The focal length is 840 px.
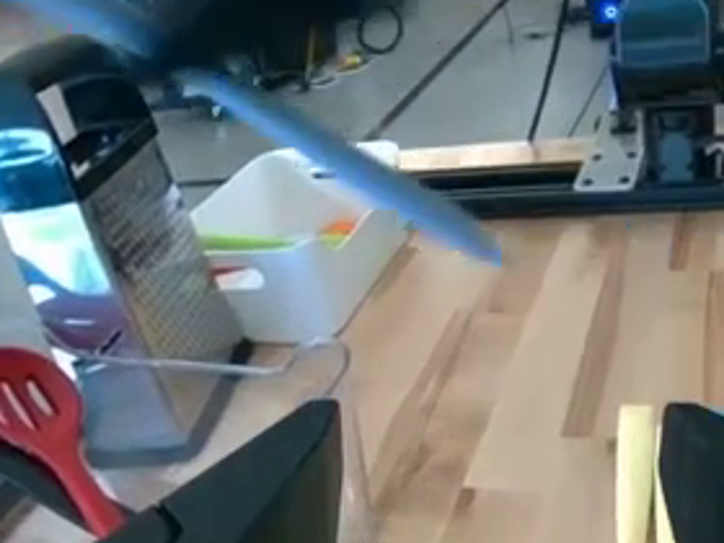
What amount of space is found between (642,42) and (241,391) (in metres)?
0.39

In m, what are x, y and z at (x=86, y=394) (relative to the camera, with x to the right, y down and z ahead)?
(-0.164, 0.074, 0.512)

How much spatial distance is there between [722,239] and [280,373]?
1.095 feet

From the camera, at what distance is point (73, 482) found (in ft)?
1.39

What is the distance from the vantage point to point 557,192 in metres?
0.69

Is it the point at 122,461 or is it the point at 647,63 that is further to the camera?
the point at 647,63

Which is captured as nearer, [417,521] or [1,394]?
[417,521]

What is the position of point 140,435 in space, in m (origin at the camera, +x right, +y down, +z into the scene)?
(-0.135, 0.102, 0.526)

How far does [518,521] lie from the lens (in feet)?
1.34

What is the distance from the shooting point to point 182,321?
53.6 cm

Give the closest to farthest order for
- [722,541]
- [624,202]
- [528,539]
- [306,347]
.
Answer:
[722,541] → [528,539] → [306,347] → [624,202]

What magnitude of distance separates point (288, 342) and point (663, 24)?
0.36 m

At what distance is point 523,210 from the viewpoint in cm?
70.5

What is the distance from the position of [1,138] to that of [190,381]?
0.18 m

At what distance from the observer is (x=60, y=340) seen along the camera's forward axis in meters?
0.50

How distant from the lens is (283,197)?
0.76 meters

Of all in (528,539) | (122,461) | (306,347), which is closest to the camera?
(528,539)

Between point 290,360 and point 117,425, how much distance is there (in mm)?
123

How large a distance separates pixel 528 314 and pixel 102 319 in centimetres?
27.6

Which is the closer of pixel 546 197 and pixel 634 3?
pixel 634 3

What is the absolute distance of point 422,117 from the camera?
366.9 cm

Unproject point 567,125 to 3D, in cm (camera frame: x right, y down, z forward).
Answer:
(78.6, -55.6, 315.6)

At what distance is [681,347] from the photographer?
1.633 ft
